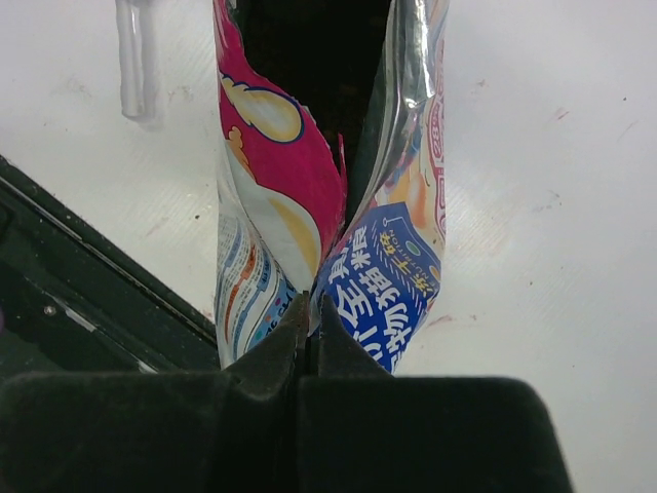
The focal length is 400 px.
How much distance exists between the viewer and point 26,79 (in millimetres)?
396

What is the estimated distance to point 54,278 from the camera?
0.426 m

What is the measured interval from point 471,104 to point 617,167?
0.522 ft

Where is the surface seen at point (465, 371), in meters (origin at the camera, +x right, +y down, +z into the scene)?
(0.144, 0.131, 0.430)

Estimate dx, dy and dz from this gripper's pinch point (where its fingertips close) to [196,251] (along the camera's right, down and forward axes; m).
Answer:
(-0.134, -0.017, 0.269)

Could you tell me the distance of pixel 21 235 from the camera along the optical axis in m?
0.420

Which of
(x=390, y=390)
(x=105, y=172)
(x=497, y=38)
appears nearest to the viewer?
(x=390, y=390)

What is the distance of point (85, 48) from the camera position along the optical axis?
15.37 inches

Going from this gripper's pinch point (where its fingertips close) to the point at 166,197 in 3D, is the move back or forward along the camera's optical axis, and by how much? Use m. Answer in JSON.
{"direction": "forward", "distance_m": 0.261}

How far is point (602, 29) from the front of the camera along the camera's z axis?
376 mm

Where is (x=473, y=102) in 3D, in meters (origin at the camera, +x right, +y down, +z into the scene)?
(0.138, -0.142, 0.389)

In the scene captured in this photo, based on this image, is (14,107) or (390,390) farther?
(14,107)

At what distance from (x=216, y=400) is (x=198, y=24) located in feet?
1.420

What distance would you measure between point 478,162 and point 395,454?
40.6cm

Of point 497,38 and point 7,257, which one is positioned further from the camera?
point 7,257

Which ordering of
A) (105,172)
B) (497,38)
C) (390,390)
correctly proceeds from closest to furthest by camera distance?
(390,390) → (497,38) → (105,172)

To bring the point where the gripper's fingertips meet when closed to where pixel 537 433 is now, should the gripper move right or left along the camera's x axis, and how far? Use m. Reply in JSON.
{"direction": "right", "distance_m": 0.022}

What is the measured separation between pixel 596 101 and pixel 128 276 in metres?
0.504

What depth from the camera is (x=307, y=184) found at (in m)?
0.123

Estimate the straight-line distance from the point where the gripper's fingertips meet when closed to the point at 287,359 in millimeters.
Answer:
64

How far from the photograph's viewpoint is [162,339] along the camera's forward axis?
43.4 centimetres

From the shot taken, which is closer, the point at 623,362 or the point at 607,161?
the point at 607,161

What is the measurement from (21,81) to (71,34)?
0.070m

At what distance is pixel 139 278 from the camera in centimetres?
42.6

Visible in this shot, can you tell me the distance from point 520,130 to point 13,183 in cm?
51.7

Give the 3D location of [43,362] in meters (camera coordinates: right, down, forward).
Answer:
(-0.318, 0.125, 0.439)

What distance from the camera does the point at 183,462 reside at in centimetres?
3.0
